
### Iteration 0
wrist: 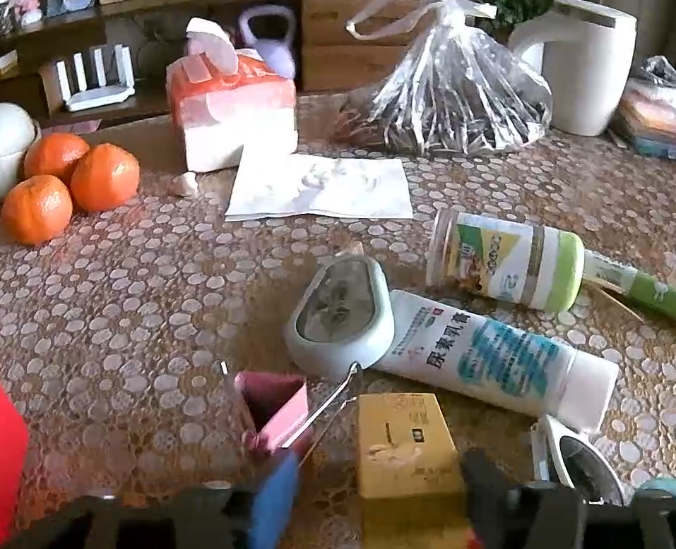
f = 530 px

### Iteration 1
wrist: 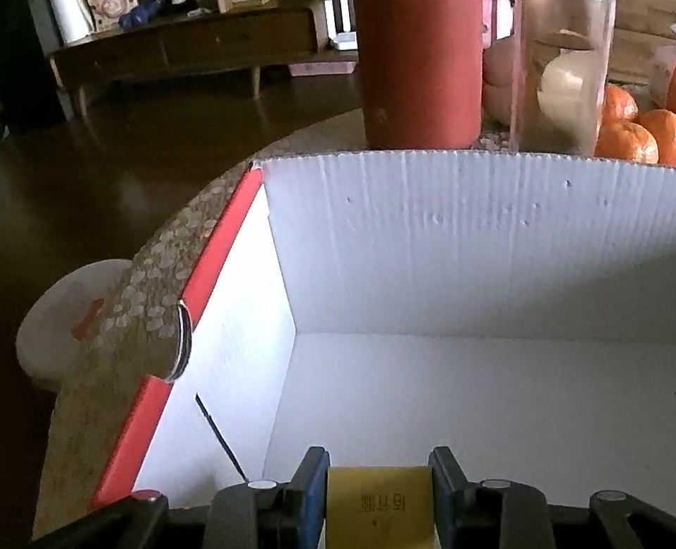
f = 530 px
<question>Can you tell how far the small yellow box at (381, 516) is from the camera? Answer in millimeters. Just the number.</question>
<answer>120</answer>
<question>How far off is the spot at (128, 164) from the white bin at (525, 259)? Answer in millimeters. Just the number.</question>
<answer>1657</answer>
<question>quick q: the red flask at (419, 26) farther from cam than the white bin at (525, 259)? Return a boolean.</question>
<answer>True</answer>
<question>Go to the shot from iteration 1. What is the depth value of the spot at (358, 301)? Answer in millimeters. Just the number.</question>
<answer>266</answer>
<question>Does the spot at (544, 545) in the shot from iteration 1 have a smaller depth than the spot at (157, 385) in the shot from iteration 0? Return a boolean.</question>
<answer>True</answer>

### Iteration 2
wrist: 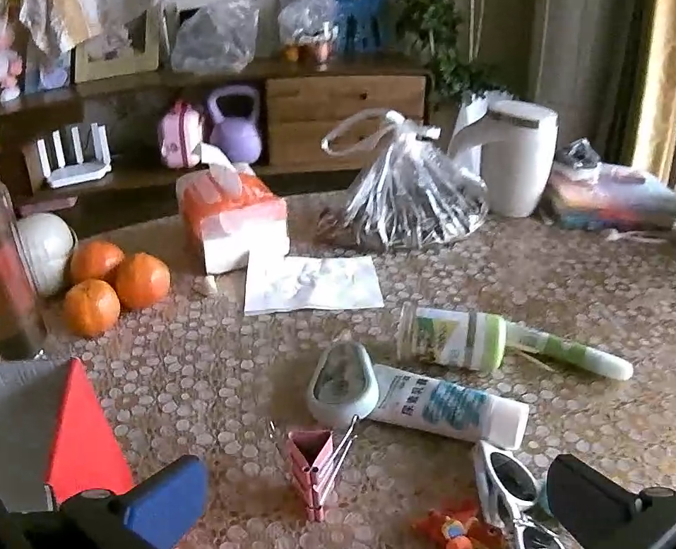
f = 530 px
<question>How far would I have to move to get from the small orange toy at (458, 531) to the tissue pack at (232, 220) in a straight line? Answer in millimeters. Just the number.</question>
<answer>357</answer>
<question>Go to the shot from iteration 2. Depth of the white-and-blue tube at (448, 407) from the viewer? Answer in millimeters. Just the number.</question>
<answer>338</answer>
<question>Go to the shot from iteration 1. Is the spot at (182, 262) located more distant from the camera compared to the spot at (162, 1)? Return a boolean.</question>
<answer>False</answer>
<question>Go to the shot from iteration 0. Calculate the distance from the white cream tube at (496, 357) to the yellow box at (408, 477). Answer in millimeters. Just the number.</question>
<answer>93</answer>
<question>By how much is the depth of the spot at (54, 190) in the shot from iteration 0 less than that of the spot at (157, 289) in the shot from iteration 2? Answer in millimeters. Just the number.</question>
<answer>143</answer>
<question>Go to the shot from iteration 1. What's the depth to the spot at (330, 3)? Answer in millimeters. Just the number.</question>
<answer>1604</answer>
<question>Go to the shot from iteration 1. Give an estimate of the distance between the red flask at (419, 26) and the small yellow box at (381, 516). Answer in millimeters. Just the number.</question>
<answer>329</answer>
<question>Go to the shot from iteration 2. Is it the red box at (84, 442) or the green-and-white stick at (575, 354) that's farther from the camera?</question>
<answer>green-and-white stick</answer>
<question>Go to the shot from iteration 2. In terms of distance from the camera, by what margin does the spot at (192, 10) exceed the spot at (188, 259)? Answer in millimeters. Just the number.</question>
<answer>1039</answer>
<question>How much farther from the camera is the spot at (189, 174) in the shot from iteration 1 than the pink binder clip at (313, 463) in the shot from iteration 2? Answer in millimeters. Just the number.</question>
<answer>1225</answer>
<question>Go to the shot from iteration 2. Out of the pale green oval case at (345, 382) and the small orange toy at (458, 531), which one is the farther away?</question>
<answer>pale green oval case</answer>
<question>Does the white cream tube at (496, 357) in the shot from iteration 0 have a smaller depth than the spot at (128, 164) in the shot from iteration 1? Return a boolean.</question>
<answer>True</answer>
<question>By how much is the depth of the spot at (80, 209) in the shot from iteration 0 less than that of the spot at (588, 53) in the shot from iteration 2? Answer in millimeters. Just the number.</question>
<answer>1087</answer>
